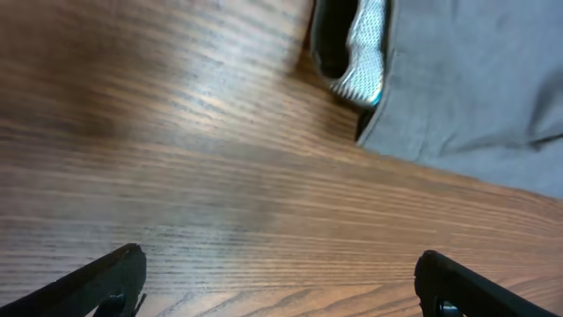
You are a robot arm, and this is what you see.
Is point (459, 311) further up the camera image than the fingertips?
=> no
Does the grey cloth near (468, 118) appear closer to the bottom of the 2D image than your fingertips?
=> no
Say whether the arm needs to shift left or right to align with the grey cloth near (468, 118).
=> right
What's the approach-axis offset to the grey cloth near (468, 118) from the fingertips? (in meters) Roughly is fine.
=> 0.12
